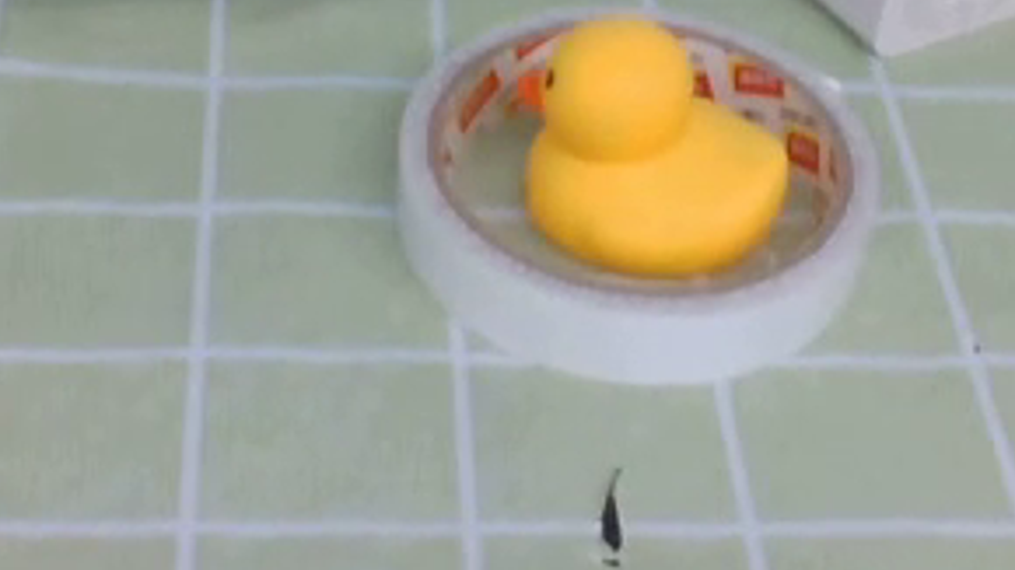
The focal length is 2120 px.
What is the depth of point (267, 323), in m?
0.403
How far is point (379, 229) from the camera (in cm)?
42.4
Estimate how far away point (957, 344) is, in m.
0.409
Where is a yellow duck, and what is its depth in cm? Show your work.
Pixel: (656, 183)
Endpoints: (543, 129), (785, 173)
Apparent size = sqrt((785 - 543)^2 + (173 - 129)^2) = 246 px
Physical size ≈ 4.8 cm
Distance from the camera = focal length * physical size / apparent size = 2120 * 4.8 / 246 = 41.4 cm
